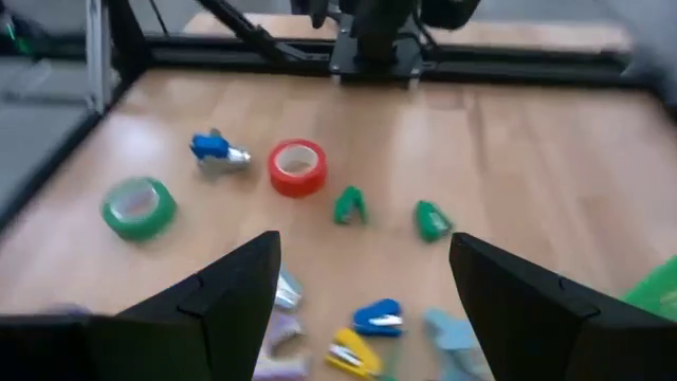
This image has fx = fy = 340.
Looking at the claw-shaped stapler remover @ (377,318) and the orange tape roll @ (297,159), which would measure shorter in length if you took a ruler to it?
the claw-shaped stapler remover
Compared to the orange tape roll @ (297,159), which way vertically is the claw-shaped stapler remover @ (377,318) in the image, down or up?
down
